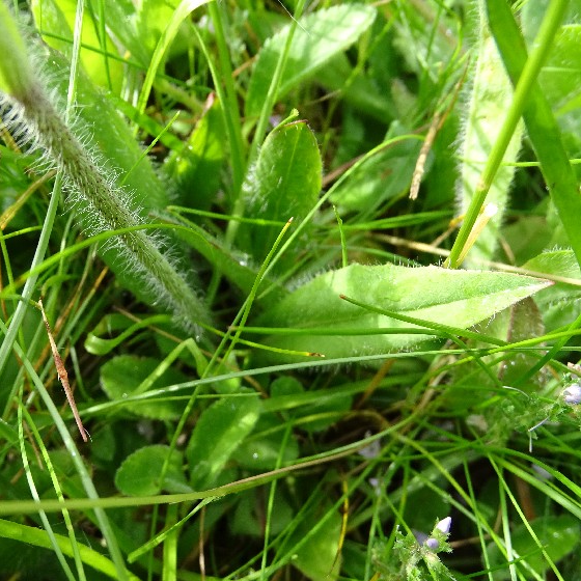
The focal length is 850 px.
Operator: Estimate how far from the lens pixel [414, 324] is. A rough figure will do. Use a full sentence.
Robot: Pixel [414, 324] appears at a camera distance of 17 cm.
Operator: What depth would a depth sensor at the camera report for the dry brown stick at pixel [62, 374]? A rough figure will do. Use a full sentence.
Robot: The dry brown stick at pixel [62, 374] appears at a camera distance of 18 cm.
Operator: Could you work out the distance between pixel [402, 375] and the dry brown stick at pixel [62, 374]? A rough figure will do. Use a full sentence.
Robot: In the real scene, pixel [402, 375] and the dry brown stick at pixel [62, 374] are separated by 9 cm, point to point.
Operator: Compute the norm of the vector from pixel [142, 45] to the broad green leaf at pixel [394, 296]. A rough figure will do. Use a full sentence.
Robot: Going straight from pixel [142, 45] to the broad green leaf at pixel [394, 296] covers 9 cm.
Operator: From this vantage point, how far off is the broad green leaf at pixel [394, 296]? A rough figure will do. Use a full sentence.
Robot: The distance from the camera to the broad green leaf at pixel [394, 296] is 18 cm.
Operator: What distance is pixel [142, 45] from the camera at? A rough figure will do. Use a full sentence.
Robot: Pixel [142, 45] lies at roughly 21 cm from the camera.
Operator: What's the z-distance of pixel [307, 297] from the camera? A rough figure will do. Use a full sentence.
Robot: From the viewpoint of this photo, pixel [307, 297] is 20 cm away.
